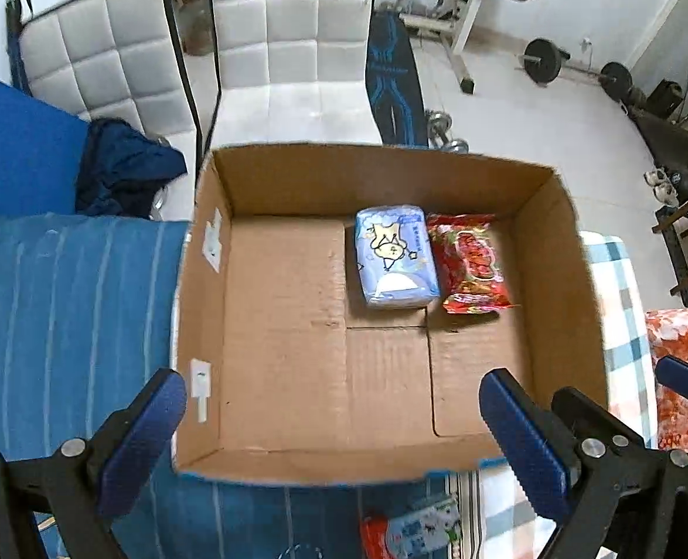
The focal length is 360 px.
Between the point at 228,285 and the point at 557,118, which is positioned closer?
the point at 228,285

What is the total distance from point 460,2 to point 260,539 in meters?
2.099

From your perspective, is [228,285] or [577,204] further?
[577,204]

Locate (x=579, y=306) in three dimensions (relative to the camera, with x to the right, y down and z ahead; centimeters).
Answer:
(21.2, 2.6, 27.2)

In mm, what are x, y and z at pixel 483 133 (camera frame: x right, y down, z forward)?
(629, -646, 1428)

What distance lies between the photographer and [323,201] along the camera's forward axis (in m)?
0.346

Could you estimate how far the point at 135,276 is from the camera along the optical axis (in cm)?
32.9

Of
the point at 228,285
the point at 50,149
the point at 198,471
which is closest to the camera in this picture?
the point at 198,471

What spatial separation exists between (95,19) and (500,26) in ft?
6.960

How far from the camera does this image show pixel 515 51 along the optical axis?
5.782 feet

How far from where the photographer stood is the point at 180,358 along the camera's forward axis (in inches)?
8.73

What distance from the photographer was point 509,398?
0.096 metres

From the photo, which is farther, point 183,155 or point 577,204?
point 577,204

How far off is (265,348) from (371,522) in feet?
0.618

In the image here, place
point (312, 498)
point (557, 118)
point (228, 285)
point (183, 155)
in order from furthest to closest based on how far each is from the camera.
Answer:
point (557, 118)
point (183, 155)
point (228, 285)
point (312, 498)

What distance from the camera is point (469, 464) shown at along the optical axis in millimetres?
209

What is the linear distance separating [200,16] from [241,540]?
1.916m

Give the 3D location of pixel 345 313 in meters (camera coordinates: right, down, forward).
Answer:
(0.001, 0.032, 0.341)

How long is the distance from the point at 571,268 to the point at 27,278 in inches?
22.78

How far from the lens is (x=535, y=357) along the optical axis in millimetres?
330

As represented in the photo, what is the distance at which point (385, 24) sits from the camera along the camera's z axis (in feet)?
4.436

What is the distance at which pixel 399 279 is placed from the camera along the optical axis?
1.070 feet

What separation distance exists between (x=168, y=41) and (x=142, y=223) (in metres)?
0.488
